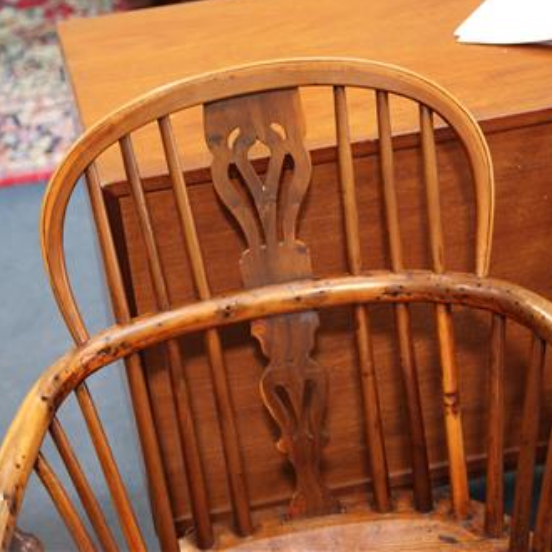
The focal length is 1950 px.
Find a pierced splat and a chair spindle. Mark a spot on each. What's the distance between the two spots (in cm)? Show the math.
Pierced splat: pixel (275, 266), depth ≈ 195.4 cm
Chair spindle: pixel (358, 310), depth ≈ 197.4 cm
Offset in the image plane ≈ 9.6 cm
Depth offset = 197.4 − 195.4 = 2.0 cm
Total distance = √(offset in the image plane² + depth offset²) = √(9.6² + 2.0²) = 9.8 cm
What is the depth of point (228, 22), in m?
2.453
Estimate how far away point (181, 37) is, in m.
2.417
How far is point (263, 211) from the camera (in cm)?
193.9
